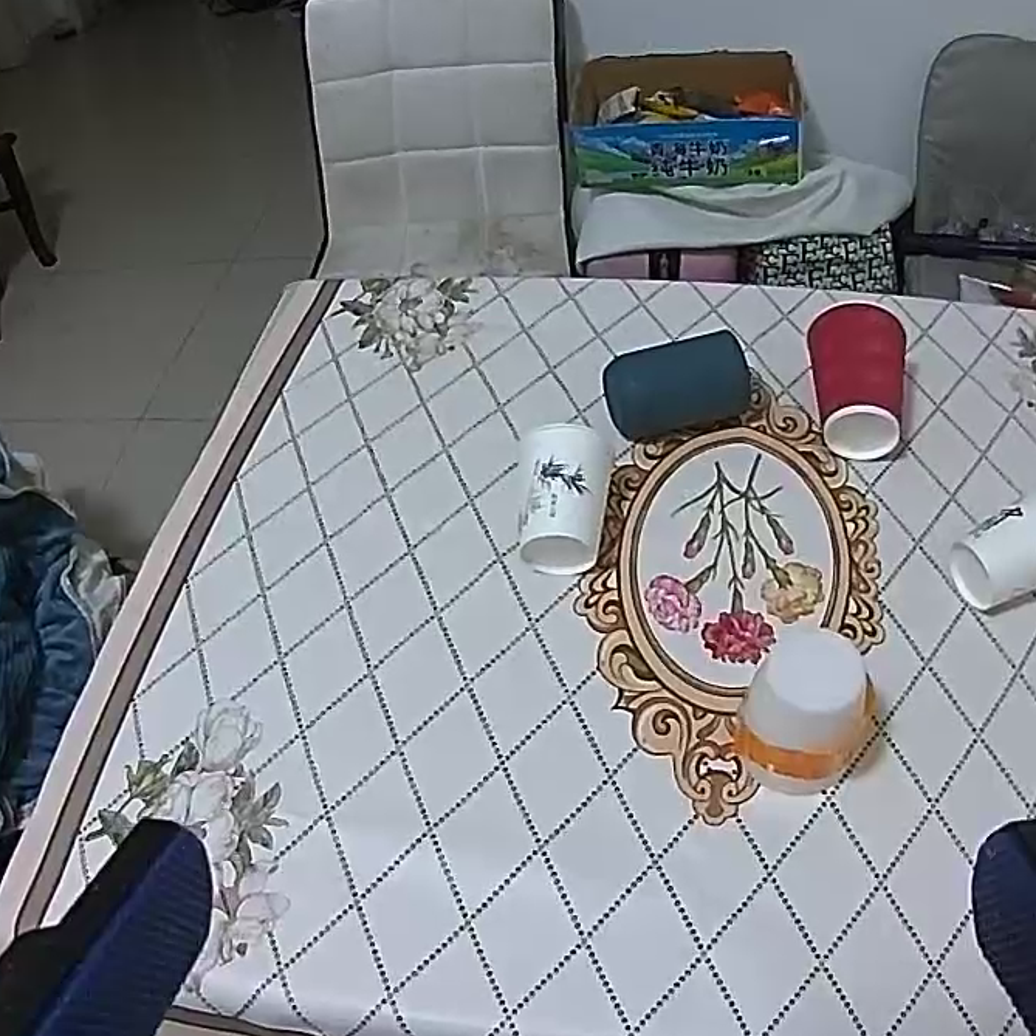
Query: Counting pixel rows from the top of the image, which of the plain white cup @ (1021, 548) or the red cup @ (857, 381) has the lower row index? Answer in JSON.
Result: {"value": "the red cup"}
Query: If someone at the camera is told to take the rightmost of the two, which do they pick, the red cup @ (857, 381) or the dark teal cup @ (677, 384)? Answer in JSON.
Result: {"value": "the red cup"}
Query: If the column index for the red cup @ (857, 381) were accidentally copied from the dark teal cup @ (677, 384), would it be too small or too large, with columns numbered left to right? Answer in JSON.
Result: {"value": "too small"}
